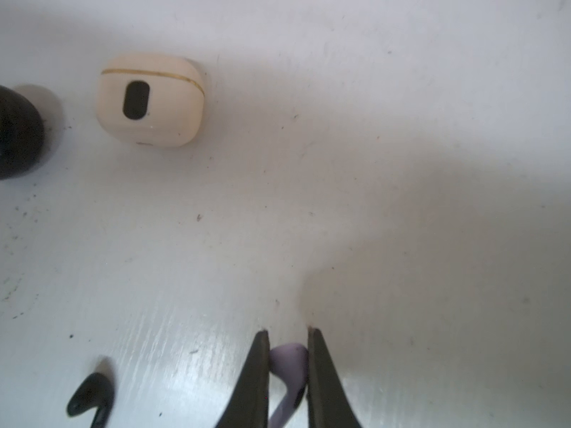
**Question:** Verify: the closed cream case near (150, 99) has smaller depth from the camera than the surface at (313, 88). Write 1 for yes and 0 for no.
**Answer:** 1

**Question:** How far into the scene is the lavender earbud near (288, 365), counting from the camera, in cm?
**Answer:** Somewhere near 9.4 centimeters.

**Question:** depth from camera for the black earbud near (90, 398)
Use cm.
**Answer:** 11.6 centimeters or so.

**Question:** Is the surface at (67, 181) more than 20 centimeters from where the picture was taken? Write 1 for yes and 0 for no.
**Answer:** 0

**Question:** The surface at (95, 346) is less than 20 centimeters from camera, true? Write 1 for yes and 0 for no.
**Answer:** 1

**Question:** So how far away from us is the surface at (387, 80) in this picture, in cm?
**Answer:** Maybe 14.2 centimeters.

